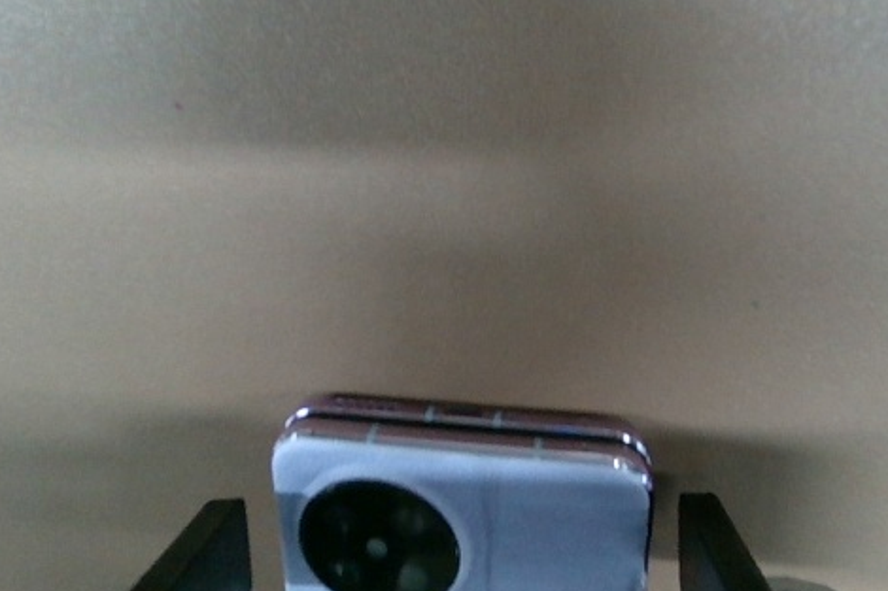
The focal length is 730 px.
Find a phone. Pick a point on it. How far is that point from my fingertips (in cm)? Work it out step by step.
Where the fingertips would meet: at (464, 508), depth ≈ 16.4 cm
Phone: at (463, 540), depth ≈ 13.4 cm
Ahead = object depth - fingertip depth = 13.4 - 16.4 = -3.0 cm
Right of the fingertips ≈ 0.2 cm
Down from the fingertips ≈ -0.5 cm
Total distance = √(ahead² + right² + down²) = √((-3.0)² + 0.2² + (-0.5)²) = 3.0 cm
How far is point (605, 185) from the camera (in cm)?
12.4
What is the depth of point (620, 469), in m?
0.127
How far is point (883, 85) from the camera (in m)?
0.113
